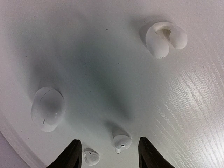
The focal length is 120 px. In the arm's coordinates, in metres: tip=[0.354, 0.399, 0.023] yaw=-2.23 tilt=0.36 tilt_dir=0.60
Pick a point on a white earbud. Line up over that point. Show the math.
White earbud: at (122, 141)
Going straight down, the gripper lands at: (116, 129)
Gap right in the picture ≈ 0.007 m
Gap up in the picture ≈ -0.012 m
Picture right, in the arm's axes = (cos(yaw), sin(yaw)) = (cos(-2.23), sin(-2.23)) = (-0.612, -0.790)
Picture up, in the arm's axes = (-sin(yaw), cos(yaw)) = (0.790, -0.612)
Move = gap right × picture right + gap up × picture up = 0.007 × (-0.612, -0.790) + (-0.012) × (0.790, -0.612) = (-0.014, 0.002) m
Goal = tip + move = (0.354, 0.399) + (-0.014, 0.002) = (0.340, 0.401) m
Length of the move = √((-0.014)² + 0.002²) = 0.014 m
Already lined up (within 0.02 m)? 0.014 < 0.02, so yes
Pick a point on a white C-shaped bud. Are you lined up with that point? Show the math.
White C-shaped bud: at (165, 39)
Going straight down, the gripper lands at: (116, 129)
Gap right in the picture ≈ 0.034 m
Gap up in the picture ≈ 0.085 m
Picture right, in the arm's axes = (cos(yaw), sin(yaw)) = (cos(-2.23), sin(-2.23)) = (-0.612, -0.790)
Picture up, in the arm's axes = (-sin(yaw), cos(yaw)) = (0.790, -0.612)
Move = gap right × picture right + gap up × picture up = 0.034 × (-0.612, -0.790) + 0.085 × (0.790, -0.612) = (0.046, -0.079) m
Goal = tip + move = (0.354, 0.399) + (0.046, -0.079) = (0.400, 0.320) m
Length of the move = √(0.046² + (-0.079)²) = 0.091 m
Lined up (within 0.02 m)? 0.091 ≥ 0.02, so no
